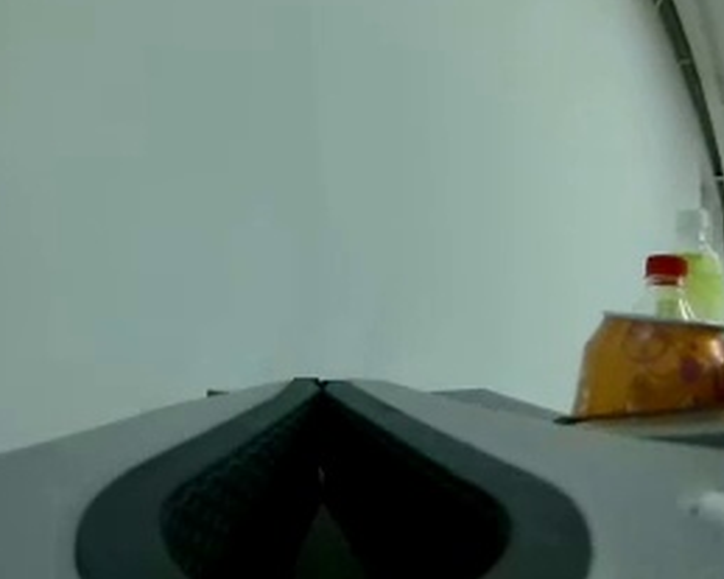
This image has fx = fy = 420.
Measure how far the surface at x=429, y=406 and the surface at x=348, y=331 are from each other. (in cm) Just the number.
Answer:
37.7
Is the surface at x=429, y=406 nearer than 30cm to the camera or not? (Y/N)
Answer:
Y
What's the camera depth reading for the surface at x=515, y=426 (cm)? Just the number.
Answer:
9.5
Tell me the distance between the surface at x=283, y=12 and the surface at x=703, y=233. (in cm) Just the number.
Answer:
45.3
How much distance lies between the surface at x=515, y=426 and the surface at x=48, y=57, point to point (cm)? Just the number.
Answer:
35.4
What's the depth of the surface at x=283, y=12 in this frame (cm)? Just the number.
Answer:
35.1
